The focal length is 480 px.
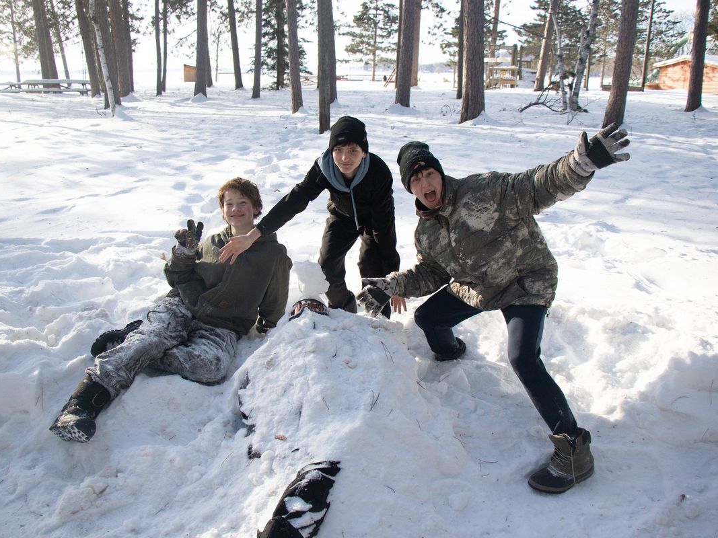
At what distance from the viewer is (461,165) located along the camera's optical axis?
7967 millimetres

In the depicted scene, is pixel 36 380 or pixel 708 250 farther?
pixel 708 250

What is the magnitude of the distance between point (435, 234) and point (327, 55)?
9340 millimetres

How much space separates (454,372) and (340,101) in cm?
1799

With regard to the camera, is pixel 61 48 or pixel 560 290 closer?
pixel 560 290

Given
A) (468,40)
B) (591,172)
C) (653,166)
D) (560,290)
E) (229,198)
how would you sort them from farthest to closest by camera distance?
(468,40) → (653,166) → (560,290) → (229,198) → (591,172)

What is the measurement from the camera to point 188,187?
694cm

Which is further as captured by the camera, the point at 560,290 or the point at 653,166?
the point at 653,166

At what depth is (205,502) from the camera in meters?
2.11

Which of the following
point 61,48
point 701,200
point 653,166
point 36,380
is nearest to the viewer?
point 36,380

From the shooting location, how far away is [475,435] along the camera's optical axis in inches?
102

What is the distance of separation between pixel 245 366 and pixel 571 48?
42014mm

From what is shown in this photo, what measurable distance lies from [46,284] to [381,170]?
9.30 feet

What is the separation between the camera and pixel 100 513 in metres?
2.12

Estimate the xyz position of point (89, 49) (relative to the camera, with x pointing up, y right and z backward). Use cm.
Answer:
(913, -1119, -1955)

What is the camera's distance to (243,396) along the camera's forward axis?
8.35 ft

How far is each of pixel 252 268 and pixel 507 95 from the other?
63.4 ft

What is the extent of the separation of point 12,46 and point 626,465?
41.5 m

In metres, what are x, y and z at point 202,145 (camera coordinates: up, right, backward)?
(2.62, -3.32, -10.05)

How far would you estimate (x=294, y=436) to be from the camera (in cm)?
217

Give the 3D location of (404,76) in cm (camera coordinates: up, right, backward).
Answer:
(595, 141, -1478)

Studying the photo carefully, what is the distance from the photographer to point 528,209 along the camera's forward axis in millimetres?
2551

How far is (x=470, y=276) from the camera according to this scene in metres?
2.79
